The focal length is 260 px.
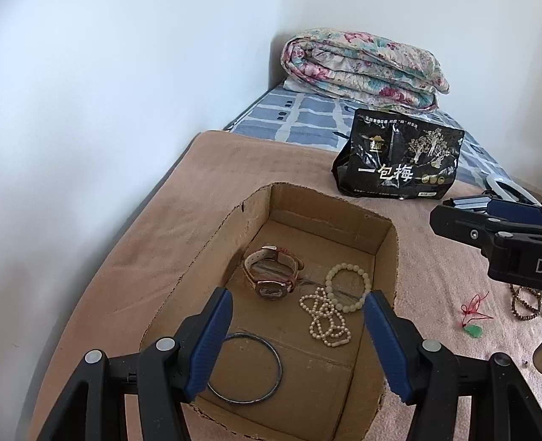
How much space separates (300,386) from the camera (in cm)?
19.4

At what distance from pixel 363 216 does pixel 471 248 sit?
23.8cm

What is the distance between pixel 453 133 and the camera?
1.199 ft

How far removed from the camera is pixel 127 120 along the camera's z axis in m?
0.302

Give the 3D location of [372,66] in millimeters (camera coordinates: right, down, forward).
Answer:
(406, -646, 886)

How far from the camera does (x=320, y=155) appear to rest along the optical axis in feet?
1.689

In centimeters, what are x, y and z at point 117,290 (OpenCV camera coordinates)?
(-17.8, 7.8, 25.5)

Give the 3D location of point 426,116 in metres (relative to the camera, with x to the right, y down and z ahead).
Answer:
(0.732, -0.510, 1.020)

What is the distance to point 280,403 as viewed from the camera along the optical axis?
18.2cm

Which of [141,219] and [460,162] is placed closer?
[141,219]

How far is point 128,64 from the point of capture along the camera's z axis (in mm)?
261

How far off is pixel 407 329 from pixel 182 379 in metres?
0.077

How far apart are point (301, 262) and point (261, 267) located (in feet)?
0.154

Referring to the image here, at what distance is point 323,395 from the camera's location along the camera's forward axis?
0.187 metres

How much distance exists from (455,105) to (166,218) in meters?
1.735

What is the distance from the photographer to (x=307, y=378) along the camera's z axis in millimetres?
200

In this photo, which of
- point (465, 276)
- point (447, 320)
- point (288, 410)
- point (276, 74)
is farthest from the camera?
point (276, 74)

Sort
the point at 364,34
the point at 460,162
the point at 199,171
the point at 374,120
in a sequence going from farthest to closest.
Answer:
the point at 364,34 > the point at 460,162 > the point at 199,171 > the point at 374,120

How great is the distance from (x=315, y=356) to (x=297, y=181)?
0.985 ft

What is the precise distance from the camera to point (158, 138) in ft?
1.282

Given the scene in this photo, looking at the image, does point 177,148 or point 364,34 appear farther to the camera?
point 364,34

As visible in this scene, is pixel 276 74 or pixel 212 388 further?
pixel 276 74

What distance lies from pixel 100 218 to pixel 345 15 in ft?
4.948
